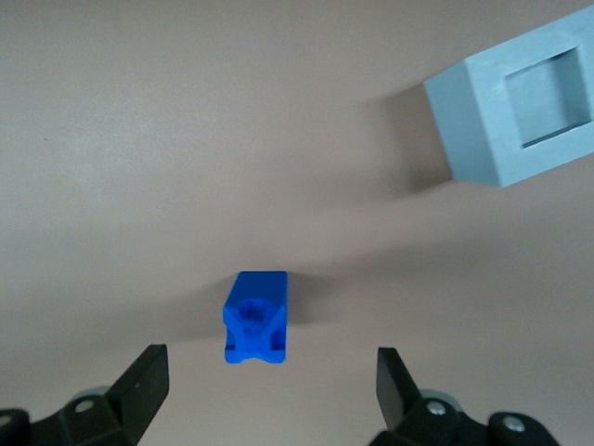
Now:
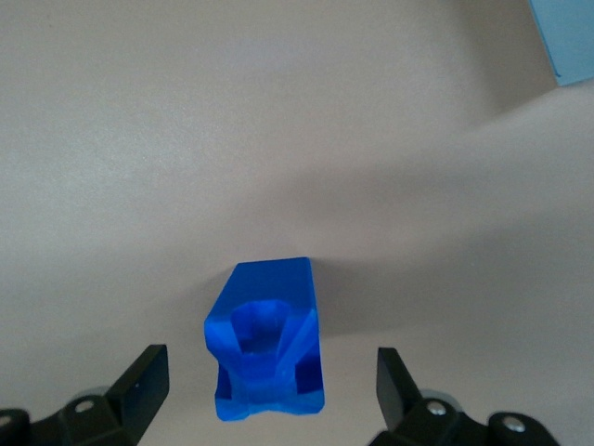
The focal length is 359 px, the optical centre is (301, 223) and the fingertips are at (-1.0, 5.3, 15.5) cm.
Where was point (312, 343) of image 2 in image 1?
[280, 324]
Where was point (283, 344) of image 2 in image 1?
[265, 323]
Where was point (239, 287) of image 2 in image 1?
[242, 287]
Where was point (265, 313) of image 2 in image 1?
[256, 306]
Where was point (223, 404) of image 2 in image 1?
[229, 353]
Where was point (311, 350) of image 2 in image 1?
[279, 328]
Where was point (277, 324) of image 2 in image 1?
[262, 313]
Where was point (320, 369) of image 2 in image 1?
[285, 339]
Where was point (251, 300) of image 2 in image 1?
[248, 298]
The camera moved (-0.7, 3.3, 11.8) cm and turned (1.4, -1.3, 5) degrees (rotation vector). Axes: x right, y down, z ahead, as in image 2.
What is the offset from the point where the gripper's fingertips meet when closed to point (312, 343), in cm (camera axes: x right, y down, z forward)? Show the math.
Same point in image 1: (280, 324)
Lens distortion: small
Without the rotation = (280, 324) rotated by (-1.4, 1.3, -5) degrees = (297, 335)
Shift in x = 297 - 312 = -15 px
Pixels from centre = 297 - 301 = -4 px
Depth = (focal length * move right - pixels from centre * move ahead) / shift = (359 * (-0.7) - (-4) * 11.8) / (-15) = (-251.3 - (-47.2)) / (-15) = -204.1 / (-15) = 13.6 cm
Right of the camera = (x - centre x) * depth / focal length = (312 - 301) * 13.6 / 359 = 0.4 cm
Down from the camera = (y - centre y) * depth / focal length = (343 - 223) * 13.6 / 359 = 4.5 cm
From the fingertips = (right, down, depth) - fingertips = (0.4, 4.5, 13.6) - (-1.0, 5.3, 15.5) = (1.4, -0.8, -1.9) cm
Between the fingers? yes
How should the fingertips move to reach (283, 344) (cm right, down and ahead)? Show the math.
Same point in image 1: (265, 323)
Lens distortion: small
Without the rotation = (265, 323) rotated by (-1.4, 1.3, -5) degrees = (282, 335)
Shift in y = 335 - 344 = -9 px, too small to triangulate
Depth: about 13.3 cm
Right of the camera = (x - centre x) * depth / focal length = (283 - 301) * 13.3 / 359 = -0.7 cm
Down from the camera = (y - centre y) * depth / focal length = (344 - 223) * 13.3 / 359 = 4.5 cm
From the fingertips = (right, down, depth) - fingertips = (-0.7, 4.5, 13.3) - (-1.0, 5.3, 15.5) = (0.3, -0.8, -2.2) cm
Between the fingers? maybe
